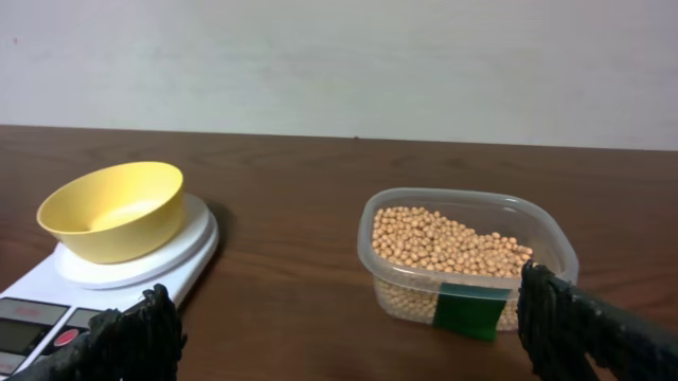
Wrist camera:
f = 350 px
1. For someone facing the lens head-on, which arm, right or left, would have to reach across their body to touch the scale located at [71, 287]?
Left
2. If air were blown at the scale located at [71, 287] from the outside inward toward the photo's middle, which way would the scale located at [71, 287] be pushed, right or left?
Right
